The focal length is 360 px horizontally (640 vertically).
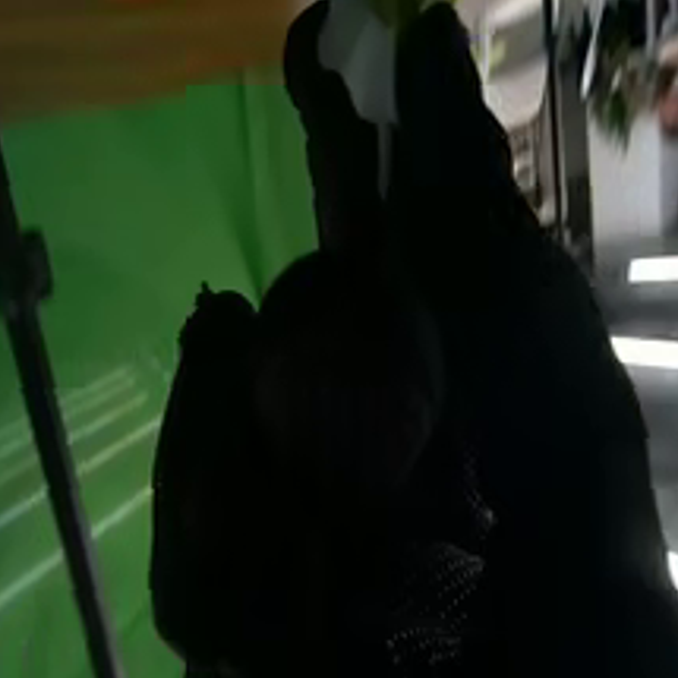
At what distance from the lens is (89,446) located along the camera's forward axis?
0.90 metres

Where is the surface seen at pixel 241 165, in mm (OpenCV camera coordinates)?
(-320, -319, 1163)

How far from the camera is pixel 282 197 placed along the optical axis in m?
1.26

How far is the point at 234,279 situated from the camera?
45.54 inches

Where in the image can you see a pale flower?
(361, 55)

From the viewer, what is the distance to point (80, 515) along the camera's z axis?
29.1 cm

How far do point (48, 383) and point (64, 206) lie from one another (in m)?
0.73

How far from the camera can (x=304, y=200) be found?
130.3cm

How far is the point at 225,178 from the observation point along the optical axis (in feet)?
3.71

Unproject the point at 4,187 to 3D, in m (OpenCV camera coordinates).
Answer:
(-0.247, -0.063, 0.262)

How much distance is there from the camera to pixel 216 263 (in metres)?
1.12

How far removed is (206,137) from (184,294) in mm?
281

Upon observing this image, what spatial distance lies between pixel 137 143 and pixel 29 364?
2.621 feet

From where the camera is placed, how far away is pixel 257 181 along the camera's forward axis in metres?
1.20
